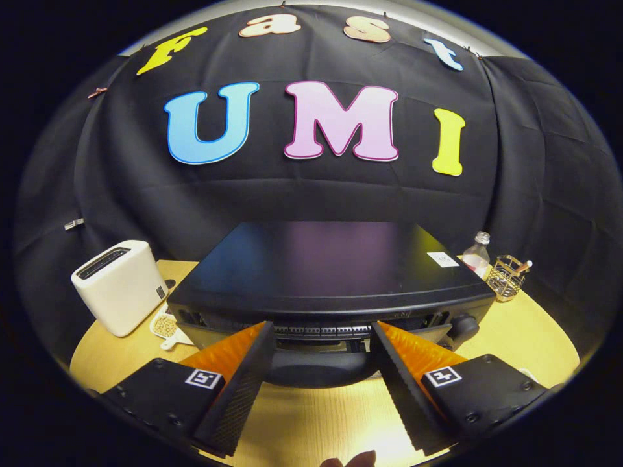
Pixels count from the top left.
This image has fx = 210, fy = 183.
In camera coordinates, the black toaster oven near 321,266 has a depth of 20.8 centimetres.
Seen from the camera, the small white dish near 165,327 lies at a depth of 29.1 centimetres.
The vector from the bottle near 478,256 to the small white dish near 165,327 has a length of 61.6 centimetres.
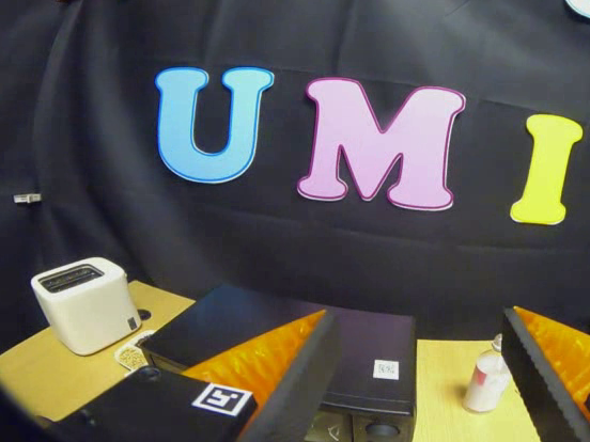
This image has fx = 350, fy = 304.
In camera coordinates, the small white bottle near 487,381 has a depth of 39.9 centimetres.
Seen from the camera, the point at 125,178 lies at a depth of 89.4 centimetres.
The vector from the small white bottle near 487,381 to the point at 325,61 has a length of 79.3 centimetres.
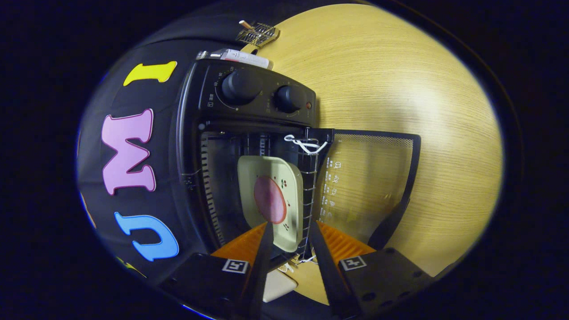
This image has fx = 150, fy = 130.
In camera coordinates, the open door near 372,178 has a depth of 15.0 centimetres.
Seen from the camera, the plate near 271,200 lies at a depth of 19.3 centimetres.
The vector from the open door near 372,178 to the plate near 271,200 has a length of 13.4 centimetres.
